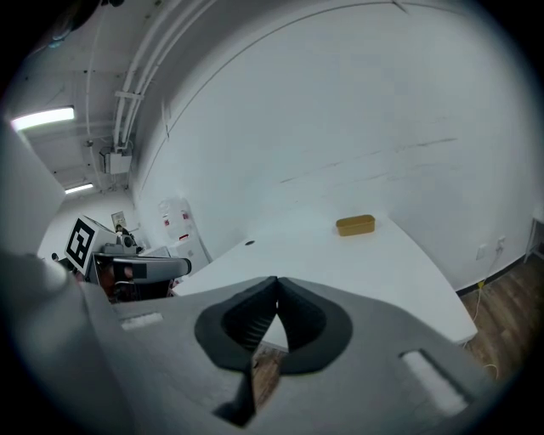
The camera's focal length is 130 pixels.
pixel (x=347, y=105) distance from lens	47.4 cm
pixel (x=351, y=288) distance from lens	26.5 cm
pixel (x=379, y=285) distance from lens	23.4 cm
pixel (x=184, y=206) distance from lens	125.9 cm
pixel (x=289, y=140) distance from lens	65.6 cm
pixel (x=376, y=262) distance from lens	30.7 cm
lens-to-pixel (x=183, y=135) distance	106.0 cm
